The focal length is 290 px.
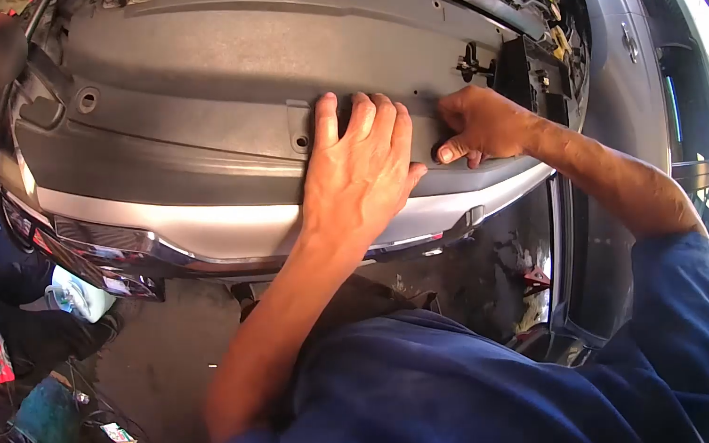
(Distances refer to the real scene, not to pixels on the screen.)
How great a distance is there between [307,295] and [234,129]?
0.145 metres

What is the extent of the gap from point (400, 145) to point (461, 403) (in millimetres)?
208

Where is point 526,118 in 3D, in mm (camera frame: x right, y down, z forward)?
(164, -98, 228)

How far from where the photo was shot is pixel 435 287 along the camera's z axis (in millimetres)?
1737

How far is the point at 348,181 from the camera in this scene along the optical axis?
0.750 ft

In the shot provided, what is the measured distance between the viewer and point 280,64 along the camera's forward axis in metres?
0.229

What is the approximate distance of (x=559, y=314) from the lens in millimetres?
1633

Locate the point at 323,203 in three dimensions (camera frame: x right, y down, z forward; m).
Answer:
(-0.025, -0.015, 0.234)

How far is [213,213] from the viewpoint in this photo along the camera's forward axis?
8.51 inches

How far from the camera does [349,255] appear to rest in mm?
238

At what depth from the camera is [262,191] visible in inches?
9.07

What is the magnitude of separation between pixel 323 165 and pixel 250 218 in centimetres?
7.8

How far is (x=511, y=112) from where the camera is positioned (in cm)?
23.5

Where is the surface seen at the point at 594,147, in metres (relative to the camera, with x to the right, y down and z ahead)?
(0.221, -0.067, 0.191)

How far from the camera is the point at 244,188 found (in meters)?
0.220
